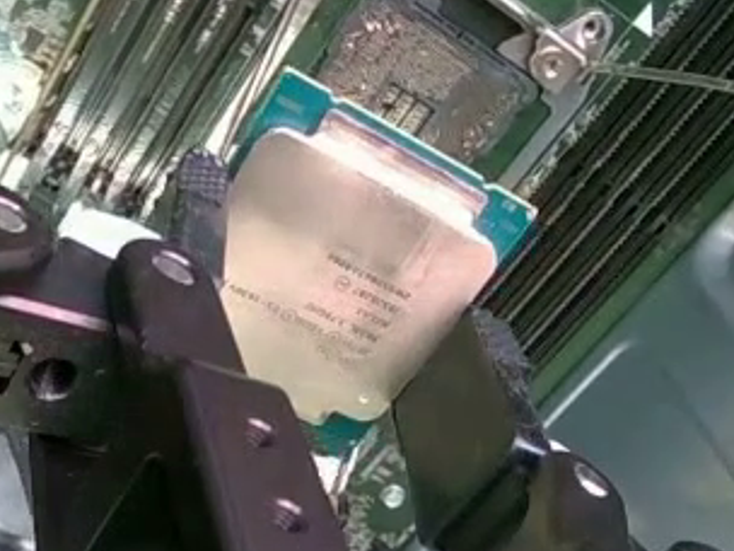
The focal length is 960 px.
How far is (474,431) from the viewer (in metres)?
0.137

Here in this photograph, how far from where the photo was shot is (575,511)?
113 mm

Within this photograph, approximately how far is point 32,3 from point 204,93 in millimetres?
47

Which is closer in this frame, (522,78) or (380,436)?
(522,78)

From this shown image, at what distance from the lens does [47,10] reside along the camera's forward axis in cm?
23.5

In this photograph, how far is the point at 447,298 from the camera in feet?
0.499

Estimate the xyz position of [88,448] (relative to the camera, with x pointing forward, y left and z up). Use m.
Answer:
(0.105, 0.032, -0.020)

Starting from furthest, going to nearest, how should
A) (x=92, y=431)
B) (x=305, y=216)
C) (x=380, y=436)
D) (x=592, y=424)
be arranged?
1. (x=380, y=436)
2. (x=592, y=424)
3. (x=305, y=216)
4. (x=92, y=431)

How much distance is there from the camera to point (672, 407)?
0.832 ft

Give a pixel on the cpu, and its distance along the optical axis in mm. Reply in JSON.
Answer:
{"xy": [356, 276], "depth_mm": 148}

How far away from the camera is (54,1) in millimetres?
234

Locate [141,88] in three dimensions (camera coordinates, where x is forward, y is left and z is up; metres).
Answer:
(0.242, 0.057, 0.047)

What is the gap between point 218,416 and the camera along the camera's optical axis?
0.084 meters

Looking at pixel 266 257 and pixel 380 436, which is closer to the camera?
pixel 266 257

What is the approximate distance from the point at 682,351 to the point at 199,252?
175 mm

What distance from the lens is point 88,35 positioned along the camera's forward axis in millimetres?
236

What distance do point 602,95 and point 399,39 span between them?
55 millimetres

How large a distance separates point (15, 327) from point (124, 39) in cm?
15.5
